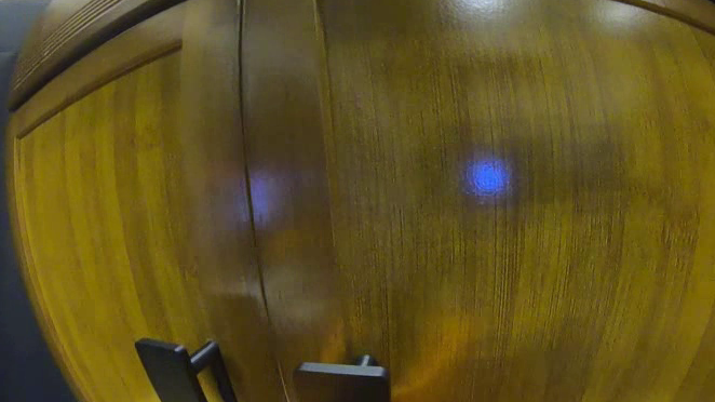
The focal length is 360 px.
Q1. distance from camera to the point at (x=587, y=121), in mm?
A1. It's roughly 97 millimetres from the lens.

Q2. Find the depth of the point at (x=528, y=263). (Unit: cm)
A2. It's 10.6 centimetres away.

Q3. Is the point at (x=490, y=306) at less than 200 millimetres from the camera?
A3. Yep.

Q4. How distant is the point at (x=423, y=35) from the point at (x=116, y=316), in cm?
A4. ~23.3 centimetres

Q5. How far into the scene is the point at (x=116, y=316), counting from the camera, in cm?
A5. Approximately 16.6 centimetres.

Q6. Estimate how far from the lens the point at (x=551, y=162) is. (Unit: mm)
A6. 102 millimetres or so.

